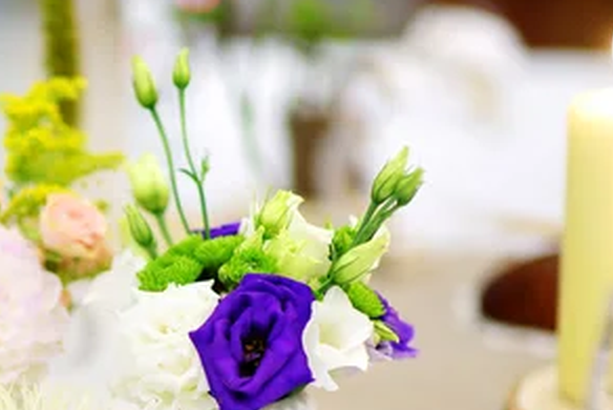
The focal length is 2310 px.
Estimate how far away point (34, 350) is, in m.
1.077
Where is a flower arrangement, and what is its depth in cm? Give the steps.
Location: (250, 295)
Edges: (120, 320), (376, 265)
Size in the image = √((376 - 120)² + (320 - 265)²) = 262 px
Actual size ≈ 11.5 cm
Depth = focal length × actual size / size in the image = 2310 × 11.5 / 262 = 101.4 cm
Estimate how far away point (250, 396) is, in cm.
100.4
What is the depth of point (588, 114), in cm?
114.9
